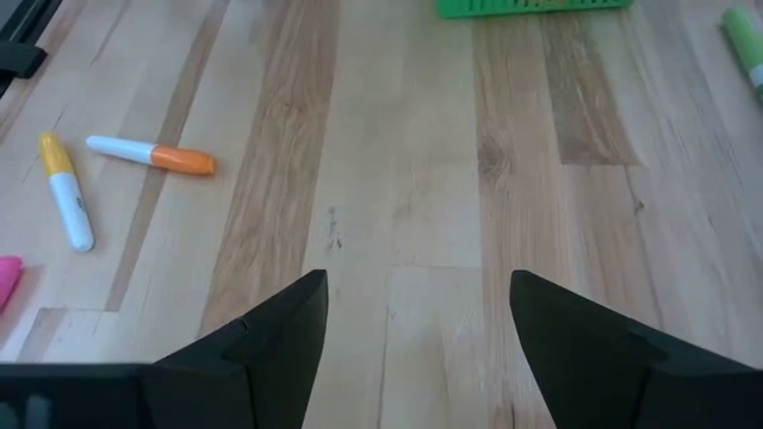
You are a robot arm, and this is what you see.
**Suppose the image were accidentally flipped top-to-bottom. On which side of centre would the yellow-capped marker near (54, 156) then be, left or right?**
left

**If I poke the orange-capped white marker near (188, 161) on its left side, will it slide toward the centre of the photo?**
yes

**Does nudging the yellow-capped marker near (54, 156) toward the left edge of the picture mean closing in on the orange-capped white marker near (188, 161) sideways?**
no

